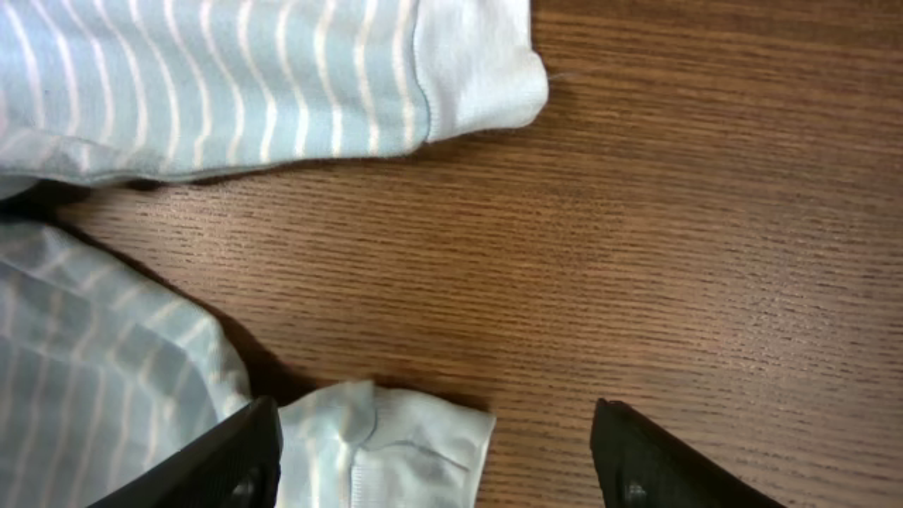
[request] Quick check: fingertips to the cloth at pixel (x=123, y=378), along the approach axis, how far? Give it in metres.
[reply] Around 0.034 m
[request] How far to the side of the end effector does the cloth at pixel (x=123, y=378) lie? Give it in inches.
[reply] Left by 3.8 in
